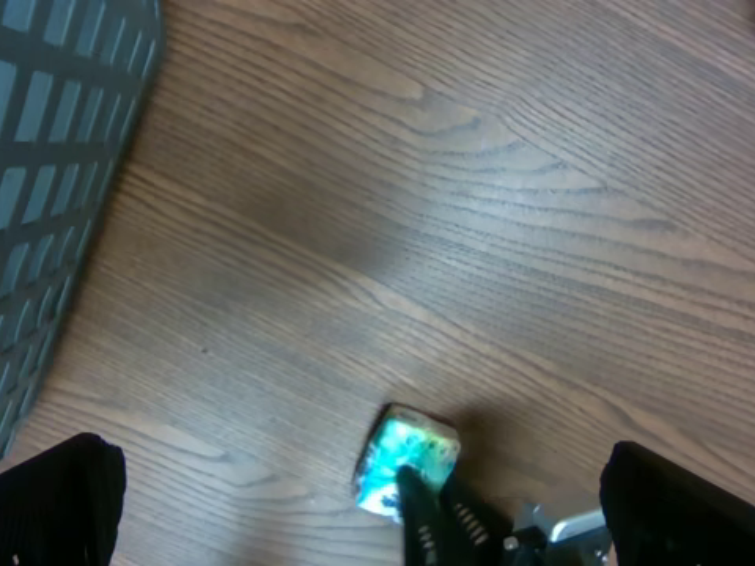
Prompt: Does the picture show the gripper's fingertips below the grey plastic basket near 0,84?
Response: yes

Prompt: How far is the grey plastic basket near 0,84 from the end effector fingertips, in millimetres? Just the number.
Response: 162

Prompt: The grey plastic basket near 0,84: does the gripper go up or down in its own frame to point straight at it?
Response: up

